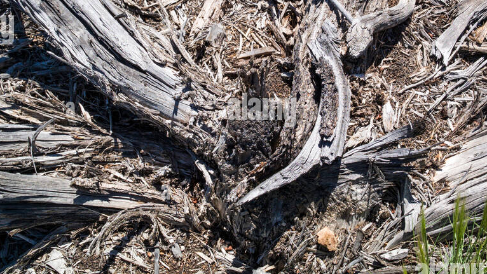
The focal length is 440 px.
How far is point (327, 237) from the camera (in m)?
2.09
